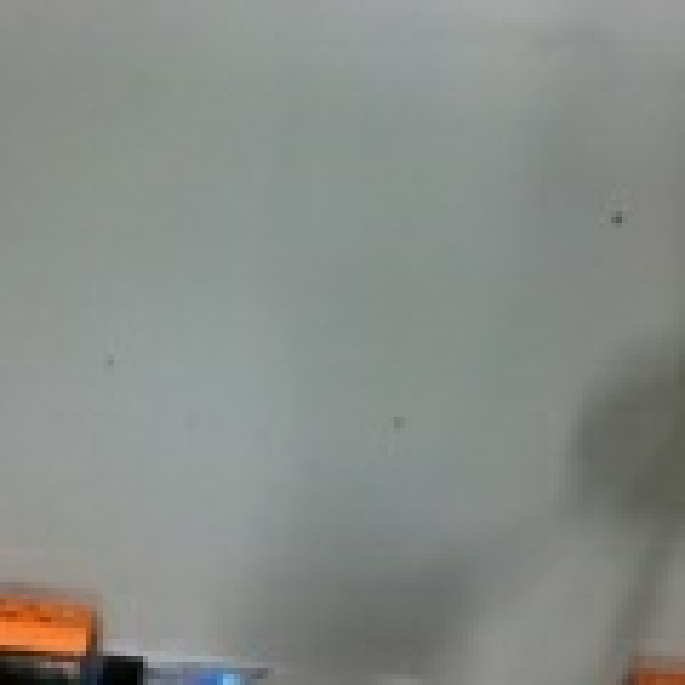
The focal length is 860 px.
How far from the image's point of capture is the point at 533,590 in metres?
0.412

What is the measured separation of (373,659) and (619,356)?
19.2 centimetres

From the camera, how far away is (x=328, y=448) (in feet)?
1.238

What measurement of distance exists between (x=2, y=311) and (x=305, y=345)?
12.1 centimetres

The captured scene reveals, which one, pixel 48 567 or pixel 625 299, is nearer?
pixel 625 299

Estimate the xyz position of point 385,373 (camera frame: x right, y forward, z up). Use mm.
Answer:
(6, 363, -2)

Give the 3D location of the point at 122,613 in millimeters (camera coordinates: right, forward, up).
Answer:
(-118, 414, -116)

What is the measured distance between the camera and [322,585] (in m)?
0.409

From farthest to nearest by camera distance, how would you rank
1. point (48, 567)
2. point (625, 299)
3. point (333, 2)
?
point (48, 567)
point (625, 299)
point (333, 2)

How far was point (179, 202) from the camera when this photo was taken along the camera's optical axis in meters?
0.332

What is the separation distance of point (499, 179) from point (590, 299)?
63mm

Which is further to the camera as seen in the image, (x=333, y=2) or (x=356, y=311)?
(x=356, y=311)

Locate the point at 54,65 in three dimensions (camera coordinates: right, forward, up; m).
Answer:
(-0.112, 0.310, 0.107)

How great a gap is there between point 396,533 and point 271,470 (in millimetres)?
66

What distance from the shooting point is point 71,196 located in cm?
33.0

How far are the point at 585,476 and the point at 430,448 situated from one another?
71mm

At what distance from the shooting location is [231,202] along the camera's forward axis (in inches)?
13.07

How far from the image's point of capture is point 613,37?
309 millimetres

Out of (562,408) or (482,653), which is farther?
(482,653)

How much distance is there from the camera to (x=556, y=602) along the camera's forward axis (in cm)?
41.5

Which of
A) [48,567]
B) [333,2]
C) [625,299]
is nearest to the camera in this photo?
[333,2]

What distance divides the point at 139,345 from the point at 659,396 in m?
0.219

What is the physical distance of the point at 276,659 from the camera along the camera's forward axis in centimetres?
42.8
